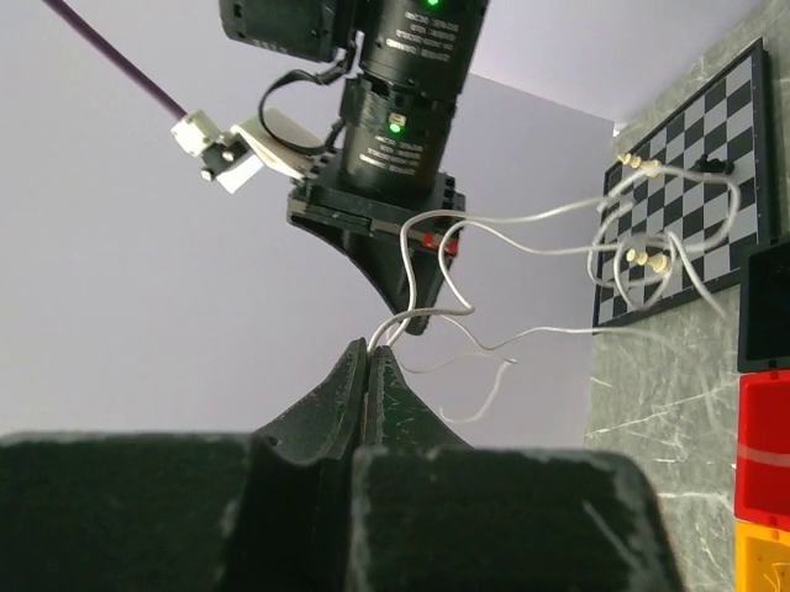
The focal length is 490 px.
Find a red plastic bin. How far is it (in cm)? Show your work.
Pixel: (763, 416)
Edges: (762, 374), (762, 524)
Span in the image = 524 - 374 = 150 px
Actual span ~ 11.8 cm
Distance = focal length * actual span / span in the image = 490 * 11.8 / 150 = 38.5 cm
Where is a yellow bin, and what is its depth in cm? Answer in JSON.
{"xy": [760, 545], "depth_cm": 37.3}
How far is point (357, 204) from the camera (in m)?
0.261
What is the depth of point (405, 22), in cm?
21.9
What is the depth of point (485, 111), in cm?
89.1
